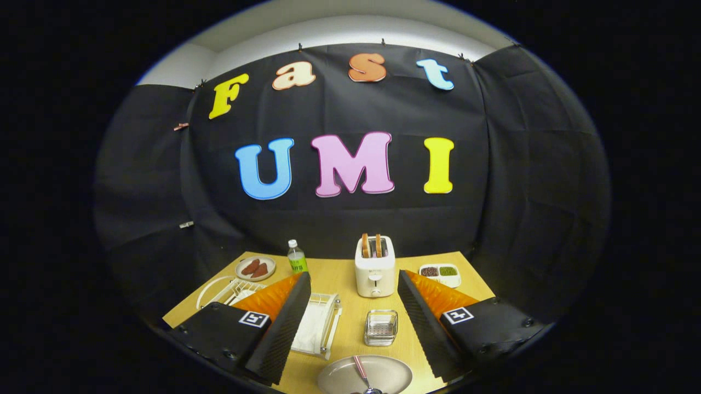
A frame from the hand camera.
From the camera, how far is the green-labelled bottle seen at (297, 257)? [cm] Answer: About 56.7 cm from the camera.
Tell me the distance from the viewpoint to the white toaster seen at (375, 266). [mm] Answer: The camera is 480 mm from the white toaster seen at (375, 266).
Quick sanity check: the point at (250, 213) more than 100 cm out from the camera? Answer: no
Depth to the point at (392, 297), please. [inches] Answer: 20.0 in.
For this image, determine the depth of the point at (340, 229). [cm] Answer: The camera is 83.6 cm from the point at (340, 229).
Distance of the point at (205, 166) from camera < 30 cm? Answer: no
